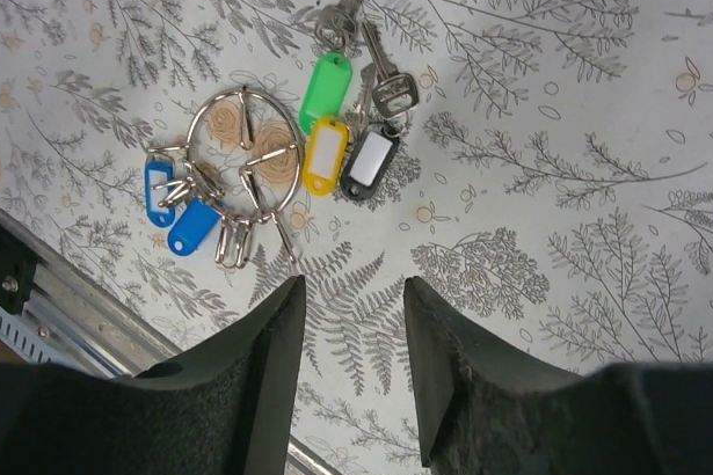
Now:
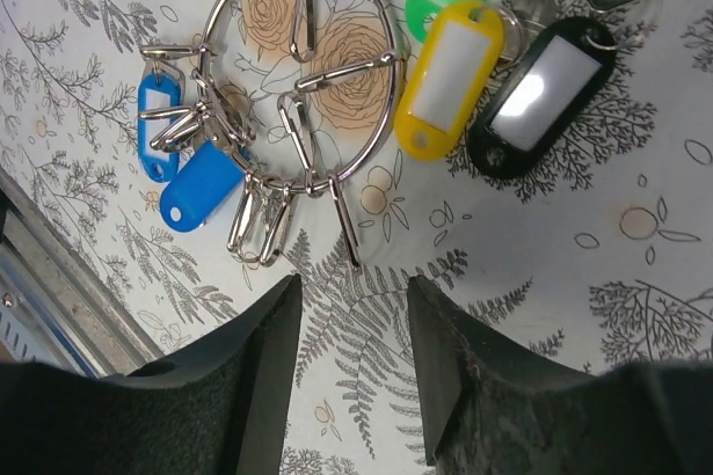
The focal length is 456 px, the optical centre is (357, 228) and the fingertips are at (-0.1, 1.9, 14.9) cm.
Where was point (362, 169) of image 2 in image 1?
[289, 204]
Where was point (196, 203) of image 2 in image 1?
[191, 237]
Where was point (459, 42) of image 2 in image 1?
[327, 135]
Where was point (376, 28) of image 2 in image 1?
[285, 129]
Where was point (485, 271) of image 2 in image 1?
[361, 250]
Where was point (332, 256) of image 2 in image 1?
[279, 256]
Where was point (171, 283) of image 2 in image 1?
[175, 293]
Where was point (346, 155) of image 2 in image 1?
[279, 198]
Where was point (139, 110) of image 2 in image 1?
[146, 184]
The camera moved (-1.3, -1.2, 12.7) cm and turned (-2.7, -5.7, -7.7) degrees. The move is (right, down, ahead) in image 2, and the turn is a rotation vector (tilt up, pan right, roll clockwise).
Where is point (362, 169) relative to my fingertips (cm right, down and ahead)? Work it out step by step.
In image 1: (289, 204)
Lens distortion: small
Without the rotation = (289, 204) rotated by (2.7, 5.7, 7.7) degrees = (340, 177)
Disparity in x = 340 - 362 = -22 px
Pixels from centre = 340 - 357 = -17 px
Depth = (focal length * move right - pixels from centre * move ahead) / disparity = (456 * (-1.3) - (-17) * 12.7) / (-22) = (-592.8 - (-215.9)) / (-22) = -376.9 / (-22) = 17.1 cm
Right of the camera = (x - centre x) * depth / focal length = (362 - 357) * 17.1 / 456 = 0.2 cm
Down from the camera = (y - centre y) * depth / focal length = (169 - 228) * 17.1 / 456 = -2.2 cm
From the fingertips = (right, down, depth) - fingertips = (0.2, -2.2, 17.1) - (-0.1, 1.9, 14.9) = (0.3, -4.1, 2.2) cm
Between the fingers? no
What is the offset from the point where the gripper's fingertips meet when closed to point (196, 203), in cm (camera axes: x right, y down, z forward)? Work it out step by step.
In image 1: (191, 237)
Lens distortion: small
Without the rotation = (191, 237) rotated by (2.7, 5.7, 7.7) degrees = (242, 197)
Disparity in x = 242 - 196 = 46 px
Pixels from centre = 242 - 357 = -115 px
Depth = (focal length * move right - pixels from centre * move ahead) / disparity = (456 * (-1.3) - (-115) * 12.7) / 46 = (-592.8 - (-1460.5)) / 46 = 867.7 / 46 = 18.9 cm
Right of the camera = (x - centre x) * depth / focal length = (196 - 357) * 18.9 / 456 = -6.7 cm
Down from the camera = (y - centre y) * depth / focal length = (203 - 228) * 18.9 / 456 = -1.0 cm
From the fingertips = (right, down, depth) - fingertips = (-6.7, -1.0, 18.9) - (-0.1, 1.9, 14.9) = (-6.6, -2.9, 4.0) cm
Between the fingers? no
